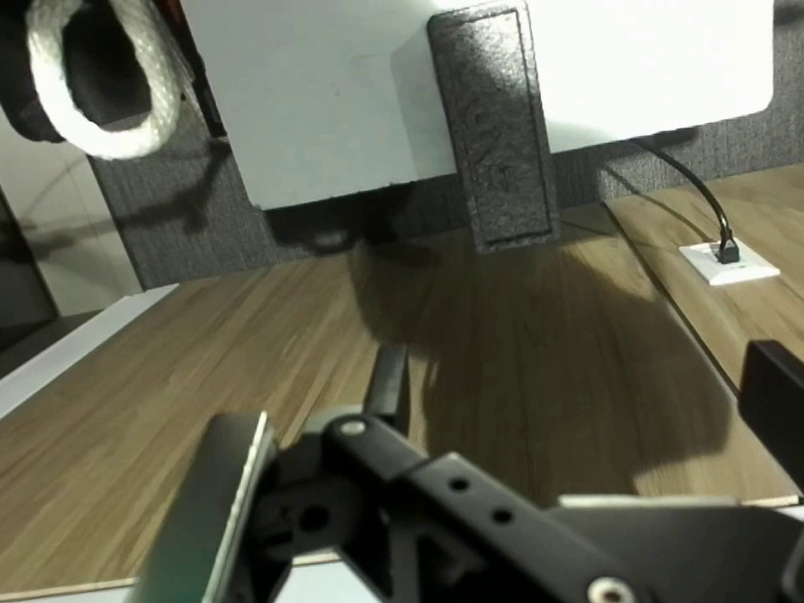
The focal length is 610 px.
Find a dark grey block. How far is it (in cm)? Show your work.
Location: (478, 34)
Edge pixels: (450, 134), (542, 117)
Apparent span = sqrt((542 - 450)^2 + (134 - 117)^2) = 94 px
Real span ≈ 4.9 cm
Depth = focal length * real span / apparent span = 610 * 4.9 / 94 = 31.8 cm
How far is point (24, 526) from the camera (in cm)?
57.1
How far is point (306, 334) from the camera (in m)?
0.876
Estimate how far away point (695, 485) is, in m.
0.451
